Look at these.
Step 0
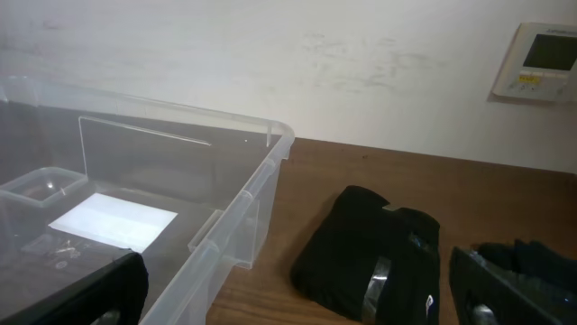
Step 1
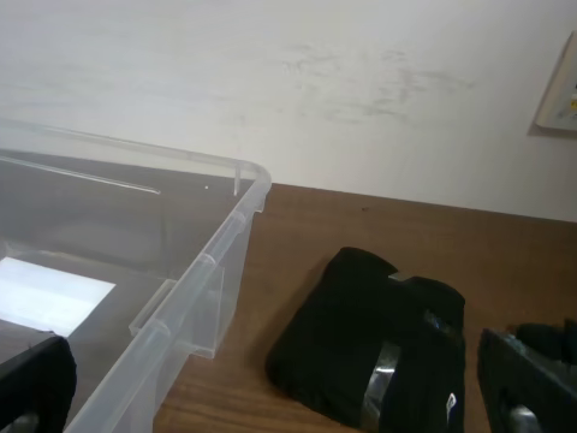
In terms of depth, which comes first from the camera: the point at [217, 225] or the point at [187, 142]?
The point at [217, 225] is in front.
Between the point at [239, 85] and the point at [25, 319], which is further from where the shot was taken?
Looks like the point at [239, 85].
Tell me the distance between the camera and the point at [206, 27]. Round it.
Its depth is about 54cm.
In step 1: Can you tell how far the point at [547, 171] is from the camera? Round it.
Roughly 62cm from the viewpoint.
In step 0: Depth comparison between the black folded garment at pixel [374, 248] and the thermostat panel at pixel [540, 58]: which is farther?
The thermostat panel is the more distant one.
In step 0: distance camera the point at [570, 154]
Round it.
It's 60cm away.
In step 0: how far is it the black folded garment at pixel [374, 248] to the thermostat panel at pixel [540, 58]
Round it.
It comes to 52cm.
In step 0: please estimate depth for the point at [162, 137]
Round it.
I'd estimate 38cm.
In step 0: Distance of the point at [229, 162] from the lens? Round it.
Close to 36cm.
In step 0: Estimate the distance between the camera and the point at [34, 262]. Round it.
Around 29cm.
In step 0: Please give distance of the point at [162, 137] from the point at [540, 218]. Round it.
~57cm
